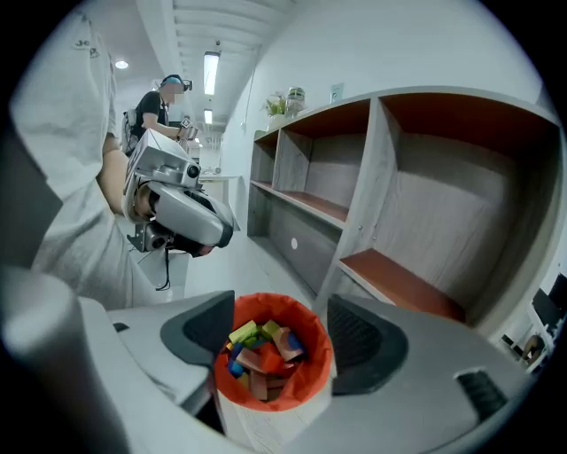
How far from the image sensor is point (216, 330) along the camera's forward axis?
0.201 ft

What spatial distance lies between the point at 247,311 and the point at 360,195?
278 mm

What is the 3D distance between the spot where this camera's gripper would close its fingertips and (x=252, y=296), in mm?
143

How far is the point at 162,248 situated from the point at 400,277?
354 mm

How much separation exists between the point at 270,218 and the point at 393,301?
0.691 metres

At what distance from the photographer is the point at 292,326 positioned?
0.229 metres

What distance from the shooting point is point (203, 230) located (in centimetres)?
10.0

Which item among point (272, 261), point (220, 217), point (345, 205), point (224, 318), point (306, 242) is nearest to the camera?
point (224, 318)

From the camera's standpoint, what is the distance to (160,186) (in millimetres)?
98

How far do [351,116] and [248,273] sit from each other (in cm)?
59.9

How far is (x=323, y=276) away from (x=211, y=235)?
1.362 feet

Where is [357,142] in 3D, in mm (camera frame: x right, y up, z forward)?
(188, 207, 280)

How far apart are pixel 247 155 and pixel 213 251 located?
3.361 ft

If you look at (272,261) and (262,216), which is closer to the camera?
(272,261)

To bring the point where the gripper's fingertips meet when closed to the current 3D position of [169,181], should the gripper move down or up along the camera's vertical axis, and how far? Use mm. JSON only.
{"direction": "up", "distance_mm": 101}

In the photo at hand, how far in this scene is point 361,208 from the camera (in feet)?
0.616

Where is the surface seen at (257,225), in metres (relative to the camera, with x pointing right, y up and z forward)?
(-0.155, -0.008, 0.798)

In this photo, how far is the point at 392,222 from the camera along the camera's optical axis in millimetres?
217

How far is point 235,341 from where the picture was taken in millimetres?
207

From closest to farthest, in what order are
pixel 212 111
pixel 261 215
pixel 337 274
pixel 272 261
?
pixel 337 274
pixel 272 261
pixel 261 215
pixel 212 111

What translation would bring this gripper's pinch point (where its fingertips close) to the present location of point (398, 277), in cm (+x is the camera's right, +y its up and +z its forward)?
(18.7, -2.9, 5.5)

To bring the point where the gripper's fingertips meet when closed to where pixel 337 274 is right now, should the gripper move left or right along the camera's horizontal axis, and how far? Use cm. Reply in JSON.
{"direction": "right", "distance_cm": 10.8}

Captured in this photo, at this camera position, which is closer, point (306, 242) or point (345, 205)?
point (345, 205)

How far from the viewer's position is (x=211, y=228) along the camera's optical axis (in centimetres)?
10.1

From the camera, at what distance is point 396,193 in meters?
0.208

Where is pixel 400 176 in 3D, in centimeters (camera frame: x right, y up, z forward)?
(22.4, 9.1, 19.9)

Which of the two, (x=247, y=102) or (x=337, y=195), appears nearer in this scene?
(x=337, y=195)
